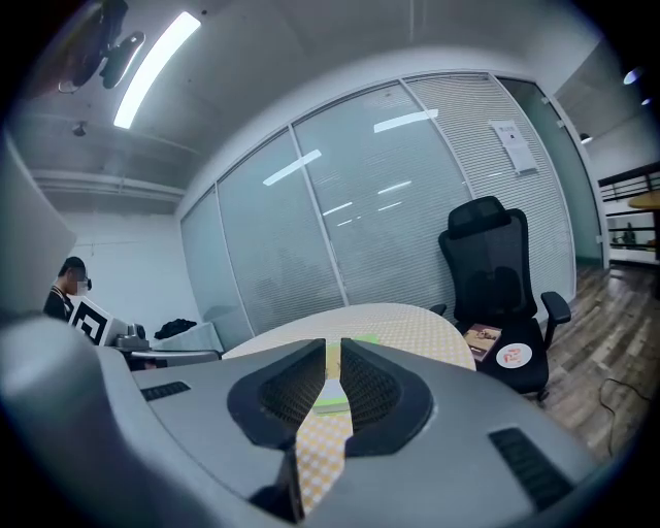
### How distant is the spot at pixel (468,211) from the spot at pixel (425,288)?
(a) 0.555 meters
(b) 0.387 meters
(a) 0.555 meters

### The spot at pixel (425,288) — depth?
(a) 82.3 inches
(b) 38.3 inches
(b) 38.3 inches

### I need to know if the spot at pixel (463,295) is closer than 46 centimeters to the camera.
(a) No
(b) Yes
(a) No

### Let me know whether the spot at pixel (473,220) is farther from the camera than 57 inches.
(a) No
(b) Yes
(a) No

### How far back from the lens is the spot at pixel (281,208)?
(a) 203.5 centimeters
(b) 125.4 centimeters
(b) 125.4 centimeters

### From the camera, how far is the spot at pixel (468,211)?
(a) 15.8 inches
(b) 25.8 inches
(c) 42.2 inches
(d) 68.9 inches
(b) 25.8 inches

